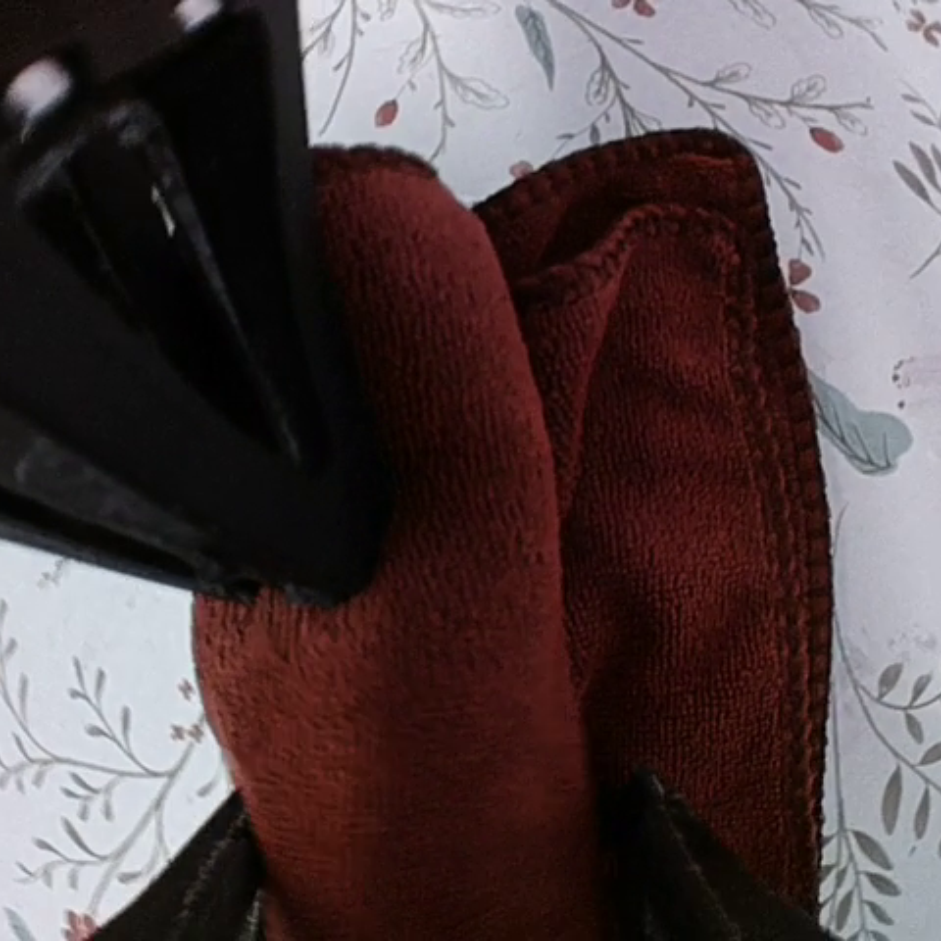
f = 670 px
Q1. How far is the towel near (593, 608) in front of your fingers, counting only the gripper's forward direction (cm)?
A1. 2.1 cm

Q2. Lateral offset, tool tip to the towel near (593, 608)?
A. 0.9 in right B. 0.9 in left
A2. A.

